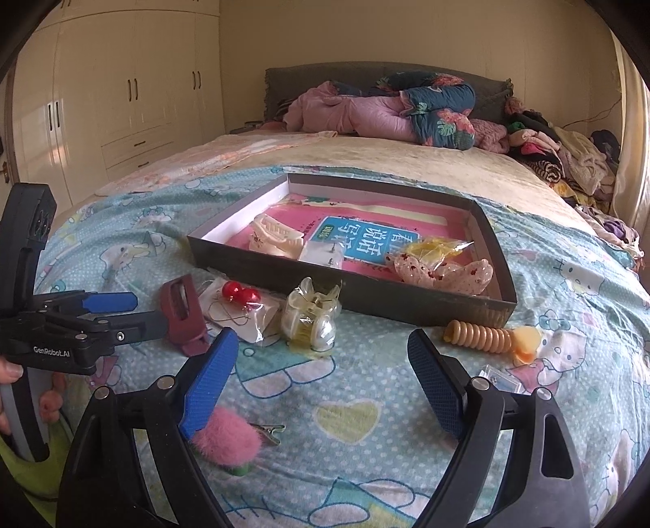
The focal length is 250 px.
> What's the depth to pixel x=219, y=118?
2.39 meters
> What's the depth to pixel x=319, y=115?
1.25 meters
> What's the depth to pixel x=289, y=88?
1.81 meters
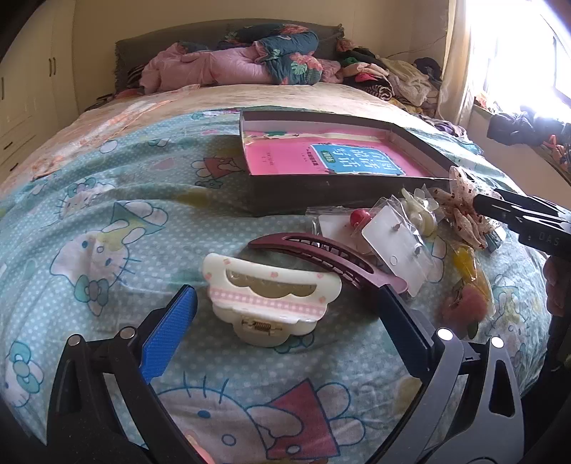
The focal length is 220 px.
> What's the depth to pixel x=198, y=111?
0.41 meters
> What's the depth to pixel x=121, y=258?
0.13 meters
> What's the depth to pixel x=346, y=268?
0.12 meters
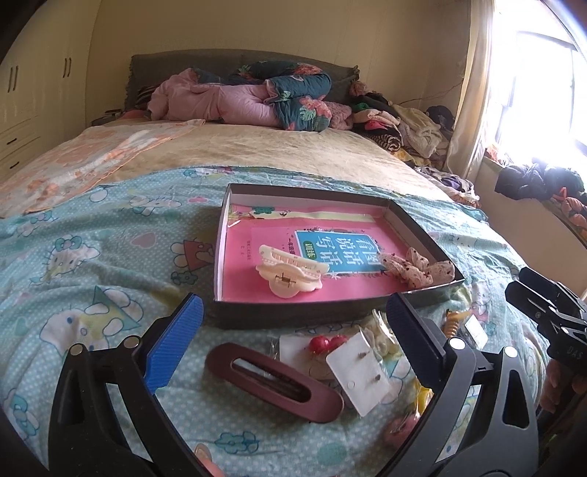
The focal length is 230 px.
> What's the depth to pixel x=302, y=411?
0.12 meters
> What's the depth to pixel x=233, y=245?
0.28 meters
> What's the depth to pixel x=165, y=305?
0.18 meters
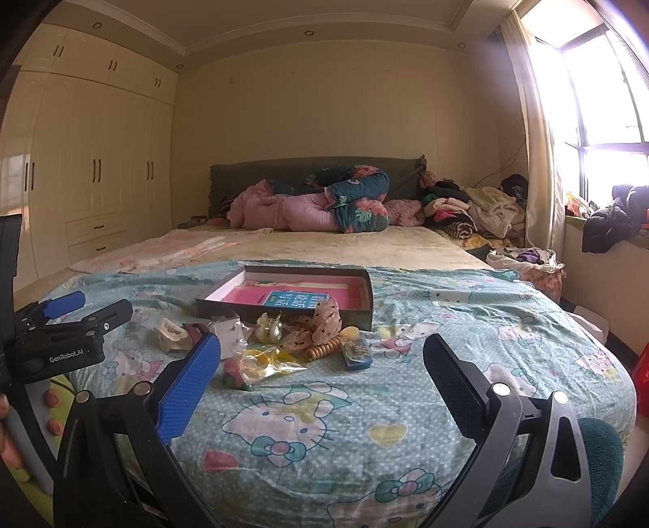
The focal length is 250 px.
> What's the depth to pixel x=183, y=263?
0.80 meters
> What's the depth to pixel x=189, y=187?
2.62 meters
> What's the depth to pixel x=276, y=140?
2.37 meters
